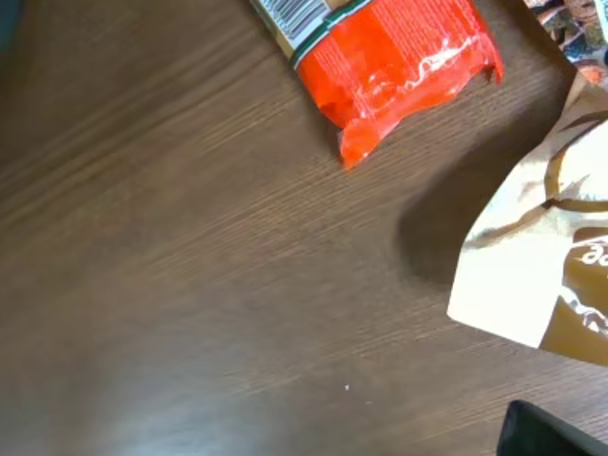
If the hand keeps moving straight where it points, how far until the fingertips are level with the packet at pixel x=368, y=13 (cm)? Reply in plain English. The packet at pixel x=368, y=13: 18.7 centimeters.
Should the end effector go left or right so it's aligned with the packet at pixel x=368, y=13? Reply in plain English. For the packet at pixel x=368, y=13, it's right.
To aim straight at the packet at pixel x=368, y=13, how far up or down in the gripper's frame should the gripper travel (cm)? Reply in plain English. 6.5 centimeters up in the tool frame.
